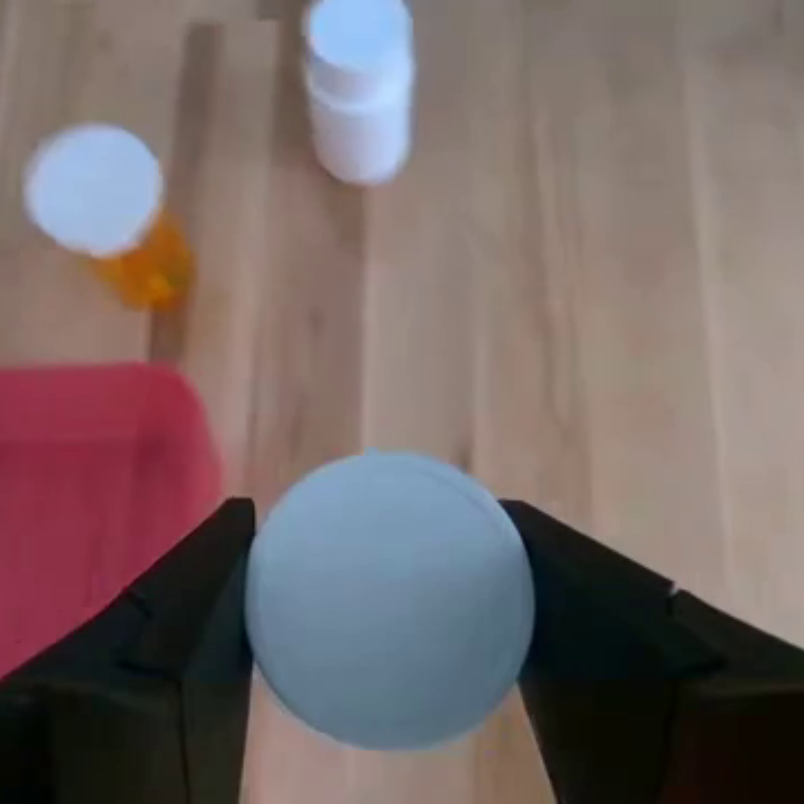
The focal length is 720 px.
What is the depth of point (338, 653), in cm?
8.2
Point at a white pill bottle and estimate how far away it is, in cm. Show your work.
Pixel: (367, 59)
Endpoints: (307, 92), (412, 92)
Span in the image = 412 - 307 = 105 px
True span ≈ 3.8 cm
Distance = focal length × true span / span in the image = 720 × 3.8 / 105 = 26.1 cm
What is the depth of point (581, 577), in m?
0.077
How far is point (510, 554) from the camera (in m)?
0.087
